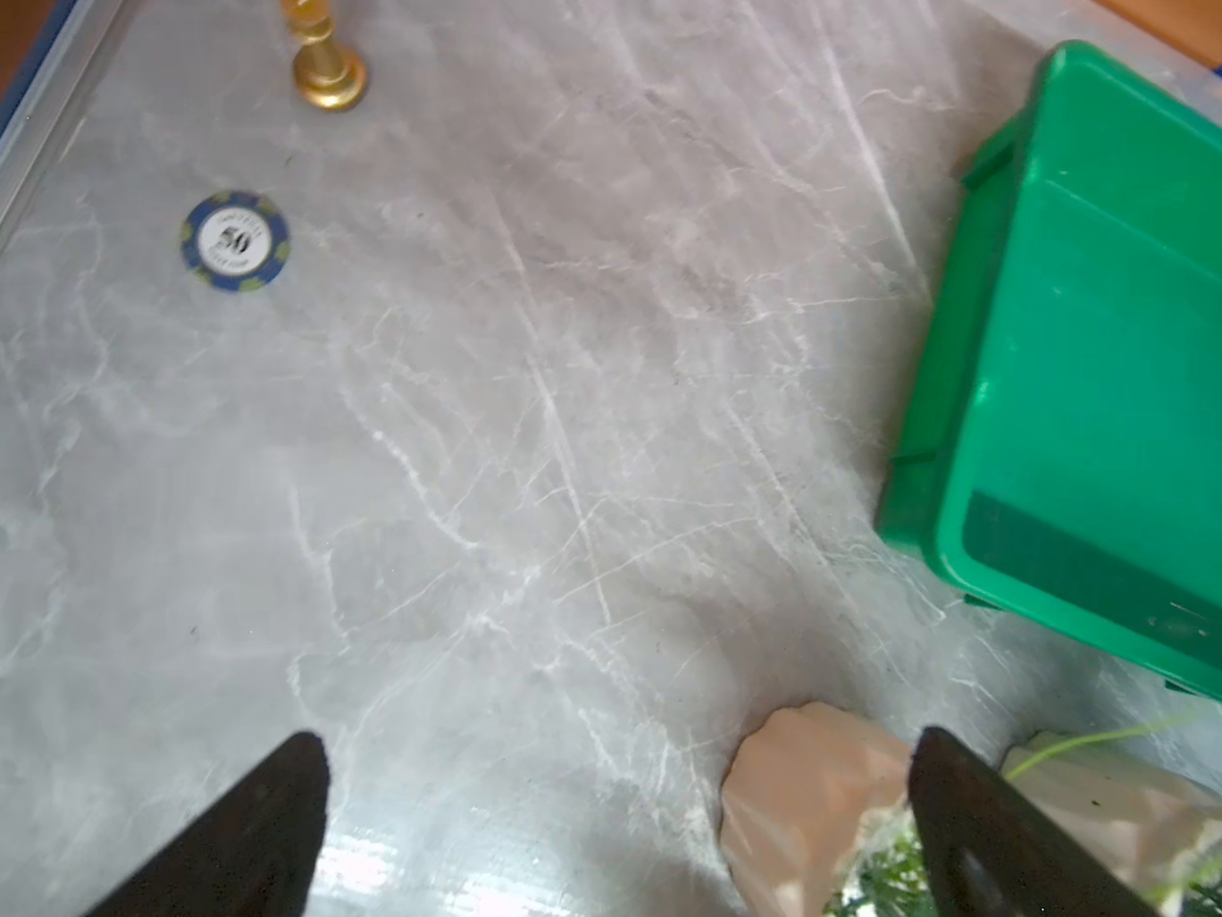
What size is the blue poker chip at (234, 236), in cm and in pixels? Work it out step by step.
Actual span ~ 4.1 cm
Opposite edges: (234, 190), (234, 290)
Span in pixels = 290 - 190 = 100 px
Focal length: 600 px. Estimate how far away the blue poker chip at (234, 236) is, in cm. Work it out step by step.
Depth = focal length * actual span / span in pixels = 600 * 4.1 / 100 = 24.6 cm
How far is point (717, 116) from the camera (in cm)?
30.8
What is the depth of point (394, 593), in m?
0.25
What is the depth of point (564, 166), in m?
0.29
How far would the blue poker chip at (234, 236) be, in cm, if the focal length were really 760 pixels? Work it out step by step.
Depth = focal length * actual span / span in pixels = 760 * 4.1 / 100 = 31.2 cm
